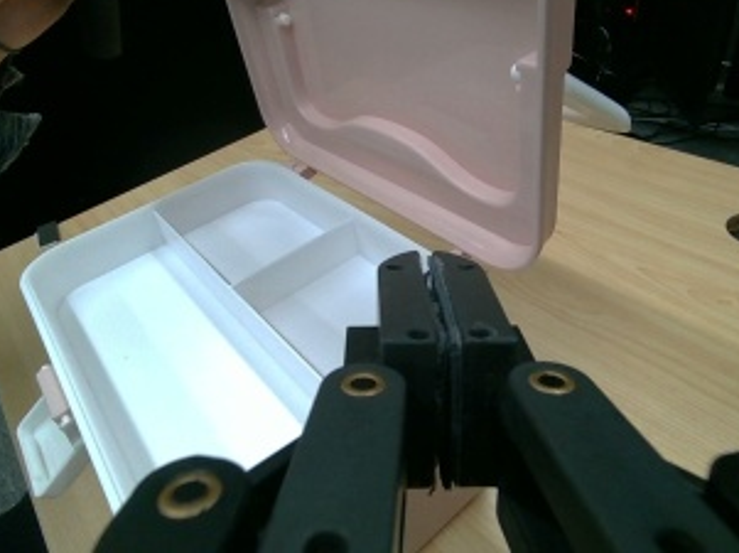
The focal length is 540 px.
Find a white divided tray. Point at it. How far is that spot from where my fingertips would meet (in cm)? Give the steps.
Where the fingertips would meet: at (424, 288), depth ≈ 11.2 cm
White divided tray: at (197, 303), depth ≈ 28.5 cm
Forward = object depth - fingertip depth = 28.5 - 11.2 = 17.3 cm
Right of the fingertips ≈ -10.8 cm
Down from the fingertips ≈ 1.8 cm
Total distance = √(forward² + right² + down²) = √(17.3² + (-10.8)² + 1.8²) = 20.5 cm
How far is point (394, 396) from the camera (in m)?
0.068
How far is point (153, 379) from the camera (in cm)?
24.7
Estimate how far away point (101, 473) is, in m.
0.174
